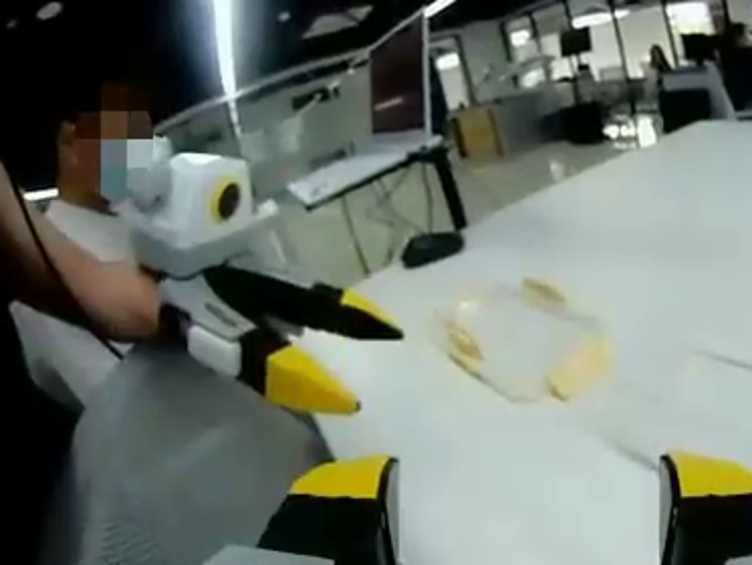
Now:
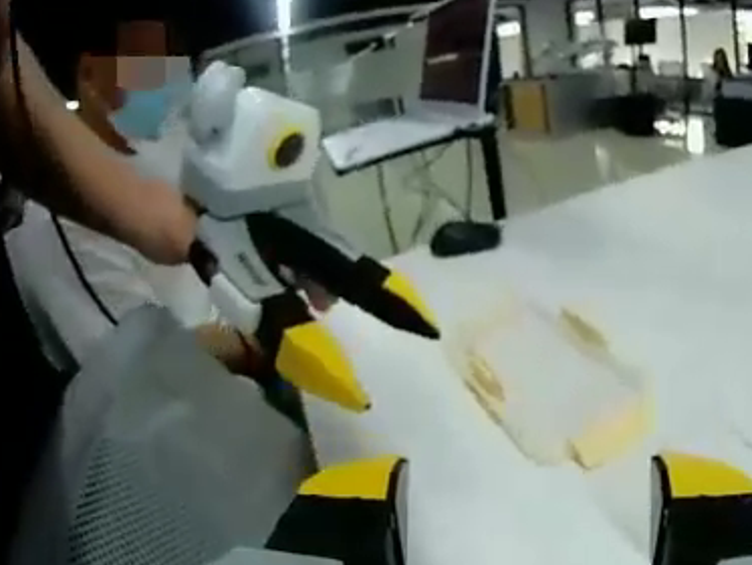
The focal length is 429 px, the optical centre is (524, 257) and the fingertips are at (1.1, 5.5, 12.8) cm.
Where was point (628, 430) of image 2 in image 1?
[599, 364]
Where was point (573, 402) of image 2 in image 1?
[545, 351]
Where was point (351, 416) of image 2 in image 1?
[345, 417]
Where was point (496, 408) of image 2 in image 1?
[477, 368]
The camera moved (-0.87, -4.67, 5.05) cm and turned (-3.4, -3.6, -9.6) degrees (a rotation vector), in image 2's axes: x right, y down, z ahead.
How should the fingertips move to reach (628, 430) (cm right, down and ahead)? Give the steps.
Match in image 1: (599, 364)
Lens distortion: too large to triangulate
Depth by eye ≈ 27.8 cm
Right of the camera ≈ 7.3 cm
Down from the camera ≈ 12.2 cm
Offset = (right, down, depth) − fingertips = (7.3, 12.2, 27.8) − (1.1, 5.5, 12.8) = (6.2, 6.7, 15.0) cm
Would closing now pinch that exact spot? no
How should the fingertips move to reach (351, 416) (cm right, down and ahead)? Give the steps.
Match in image 1: (345, 417)
Lens distortion: too large to triangulate
Depth by eye ≈ 31.2 cm
Right of the camera ≈ -14.1 cm
Down from the camera ≈ 13.0 cm
Offset = (right, down, depth) − fingertips = (-14.1, 13.0, 31.2) − (1.1, 5.5, 12.8) = (-15.2, 7.5, 18.4) cm
Would closing now pinch that exact spot? no
